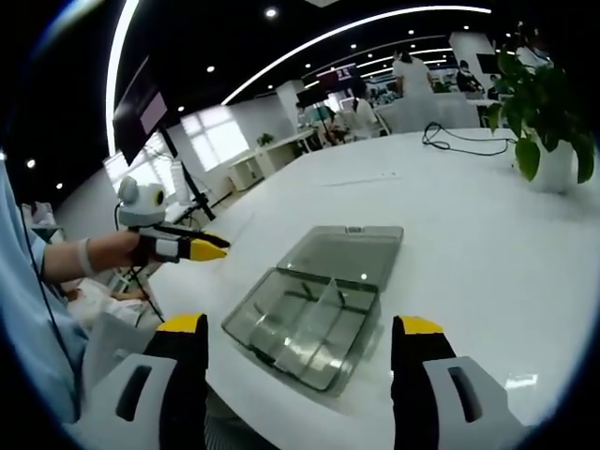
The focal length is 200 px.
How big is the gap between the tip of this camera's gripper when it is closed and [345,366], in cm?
9.5

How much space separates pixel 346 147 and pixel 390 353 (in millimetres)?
1048

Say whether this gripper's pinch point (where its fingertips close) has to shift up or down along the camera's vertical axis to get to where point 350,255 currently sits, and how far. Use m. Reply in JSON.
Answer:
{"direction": "up", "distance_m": 0.026}

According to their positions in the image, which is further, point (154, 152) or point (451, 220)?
point (154, 152)

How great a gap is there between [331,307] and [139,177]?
4.91 metres

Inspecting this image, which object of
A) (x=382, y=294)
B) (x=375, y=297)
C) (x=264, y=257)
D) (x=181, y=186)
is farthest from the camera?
(x=181, y=186)

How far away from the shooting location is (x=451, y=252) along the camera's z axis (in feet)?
0.71

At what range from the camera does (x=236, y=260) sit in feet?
1.45

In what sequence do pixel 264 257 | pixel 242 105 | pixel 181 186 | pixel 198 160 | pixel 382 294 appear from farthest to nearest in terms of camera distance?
pixel 242 105, pixel 198 160, pixel 181 186, pixel 264 257, pixel 382 294

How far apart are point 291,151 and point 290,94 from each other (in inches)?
84.01

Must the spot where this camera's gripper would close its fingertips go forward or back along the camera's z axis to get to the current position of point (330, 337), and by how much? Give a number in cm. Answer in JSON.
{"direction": "forward", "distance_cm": 7.6}

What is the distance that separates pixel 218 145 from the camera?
4497 millimetres

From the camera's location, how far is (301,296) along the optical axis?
27.3 centimetres

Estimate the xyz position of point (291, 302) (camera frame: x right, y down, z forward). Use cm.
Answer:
(-1.4, 10.4, 27.1)

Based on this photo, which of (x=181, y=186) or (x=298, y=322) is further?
(x=181, y=186)

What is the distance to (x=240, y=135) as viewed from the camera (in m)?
4.87

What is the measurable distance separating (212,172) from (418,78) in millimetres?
4642

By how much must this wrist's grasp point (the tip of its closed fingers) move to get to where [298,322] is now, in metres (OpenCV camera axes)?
(-0.007, 0.057, 0.111)

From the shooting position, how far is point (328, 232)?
334mm

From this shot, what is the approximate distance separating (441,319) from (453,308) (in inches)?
0.76

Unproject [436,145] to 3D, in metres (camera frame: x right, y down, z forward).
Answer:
(0.463, -0.288, 0.521)

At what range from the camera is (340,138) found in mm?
3594

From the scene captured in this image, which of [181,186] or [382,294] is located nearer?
[382,294]

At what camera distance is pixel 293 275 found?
266 mm

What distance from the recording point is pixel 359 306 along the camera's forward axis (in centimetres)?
21.2

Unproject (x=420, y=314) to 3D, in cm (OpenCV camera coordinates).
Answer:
(13.1, 9.3, 17.5)

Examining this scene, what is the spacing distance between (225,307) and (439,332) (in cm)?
32.7
